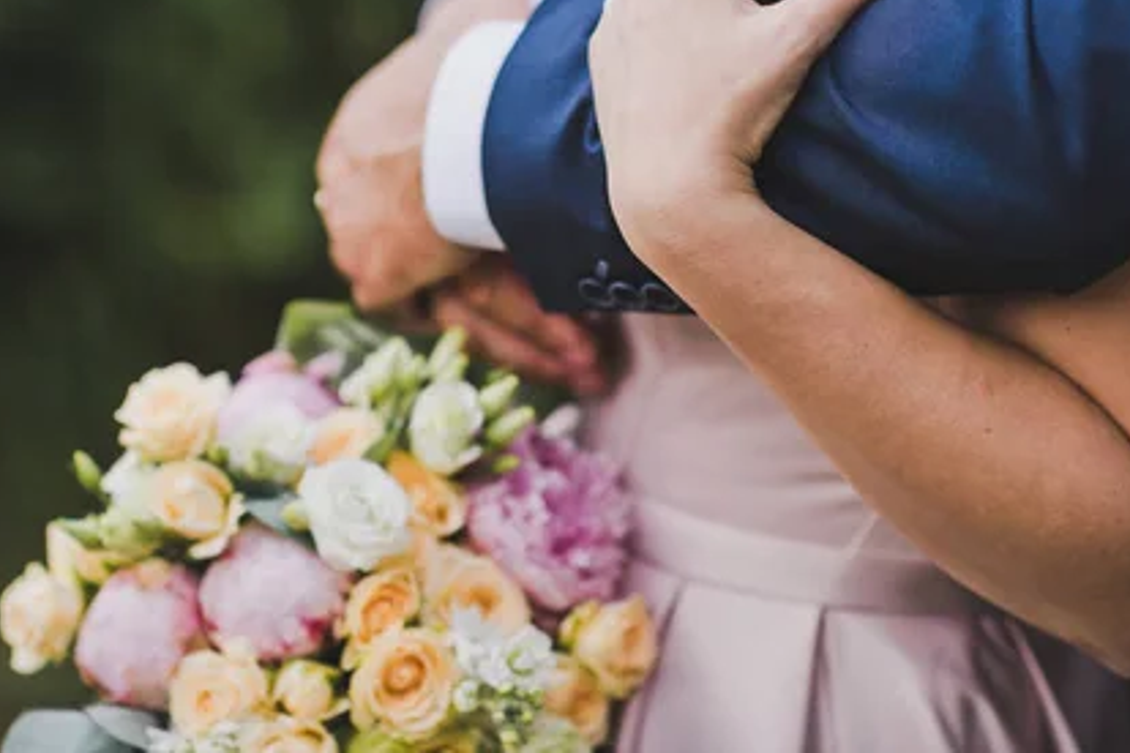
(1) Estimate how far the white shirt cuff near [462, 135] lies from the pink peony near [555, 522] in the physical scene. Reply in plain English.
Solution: Straight line: 5.8 inches.
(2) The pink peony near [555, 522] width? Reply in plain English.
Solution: About 2.5 inches, judging by the image.
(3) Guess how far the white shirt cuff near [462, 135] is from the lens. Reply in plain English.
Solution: Looks like 44.0 inches.
